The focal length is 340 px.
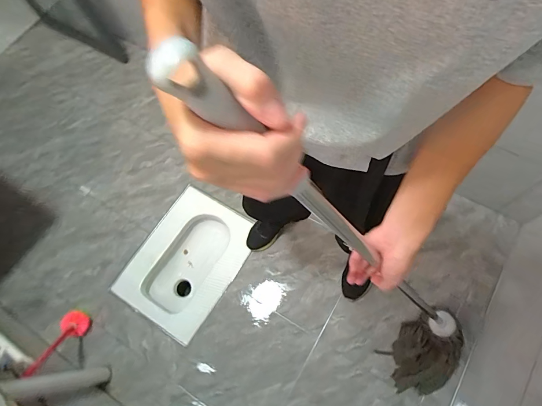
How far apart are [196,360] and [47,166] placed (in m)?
1.13

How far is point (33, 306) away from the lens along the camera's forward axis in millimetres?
1380

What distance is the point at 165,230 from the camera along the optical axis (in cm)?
149.8

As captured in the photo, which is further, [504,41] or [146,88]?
[146,88]

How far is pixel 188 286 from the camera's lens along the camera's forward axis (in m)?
1.56

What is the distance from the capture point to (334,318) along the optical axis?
127.2 cm

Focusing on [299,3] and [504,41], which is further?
[299,3]

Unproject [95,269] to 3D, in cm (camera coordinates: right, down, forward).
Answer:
(-73.3, 27.8, 145.5)

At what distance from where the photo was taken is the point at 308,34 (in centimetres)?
29.2

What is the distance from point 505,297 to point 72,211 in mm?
1785

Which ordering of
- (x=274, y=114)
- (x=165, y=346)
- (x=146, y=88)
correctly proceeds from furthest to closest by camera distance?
(x=146, y=88)
(x=165, y=346)
(x=274, y=114)

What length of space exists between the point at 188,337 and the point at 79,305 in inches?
18.59

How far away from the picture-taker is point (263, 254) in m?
1.40

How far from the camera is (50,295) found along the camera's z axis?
141.5 cm

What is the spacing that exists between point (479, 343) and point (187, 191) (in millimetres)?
1294

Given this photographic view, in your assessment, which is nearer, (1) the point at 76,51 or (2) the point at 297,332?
(2) the point at 297,332

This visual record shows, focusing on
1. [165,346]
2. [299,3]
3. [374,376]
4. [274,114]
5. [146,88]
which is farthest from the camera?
[146,88]

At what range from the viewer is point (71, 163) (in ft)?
5.32

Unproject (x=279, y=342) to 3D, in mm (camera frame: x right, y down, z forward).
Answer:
(36, 527, 1272)

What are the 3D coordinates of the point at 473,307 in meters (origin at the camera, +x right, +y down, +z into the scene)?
(0.760, 0.393, 1.225)

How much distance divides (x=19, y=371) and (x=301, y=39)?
48.08 inches

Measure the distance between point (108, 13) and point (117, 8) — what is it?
59mm

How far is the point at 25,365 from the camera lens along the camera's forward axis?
1.06 metres
